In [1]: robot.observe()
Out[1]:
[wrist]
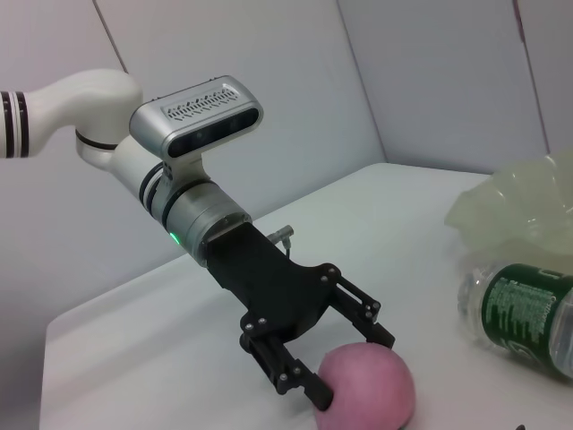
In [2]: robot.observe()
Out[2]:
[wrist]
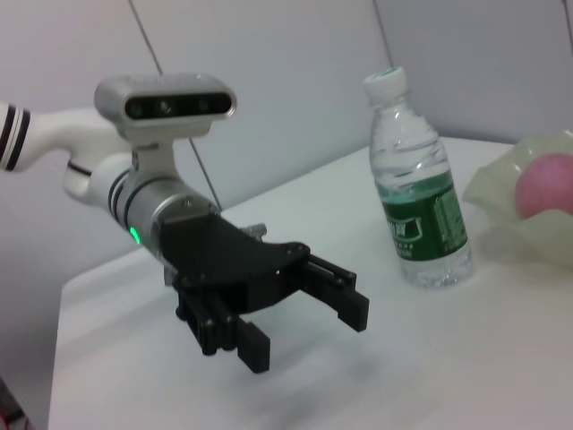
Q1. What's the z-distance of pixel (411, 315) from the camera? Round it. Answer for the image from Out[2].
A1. Depth: 17 inches.

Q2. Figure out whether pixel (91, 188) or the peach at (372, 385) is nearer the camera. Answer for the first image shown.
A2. The peach at (372, 385) is nearer the lens.

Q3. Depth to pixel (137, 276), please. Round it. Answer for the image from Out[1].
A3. It's roughly 34 inches from the lens.

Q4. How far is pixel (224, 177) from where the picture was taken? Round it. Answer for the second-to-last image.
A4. It's about 35 inches away.

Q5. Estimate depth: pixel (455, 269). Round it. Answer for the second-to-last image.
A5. About 20 inches.

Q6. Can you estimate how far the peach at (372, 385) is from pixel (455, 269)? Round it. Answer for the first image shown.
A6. Roughly 8 inches in a straight line.

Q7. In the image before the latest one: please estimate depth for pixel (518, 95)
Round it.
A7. 25 inches from the camera.

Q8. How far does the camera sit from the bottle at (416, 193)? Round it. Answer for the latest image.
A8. Estimated at 16 inches.

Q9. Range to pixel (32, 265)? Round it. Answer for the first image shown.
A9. Maybe 31 inches.

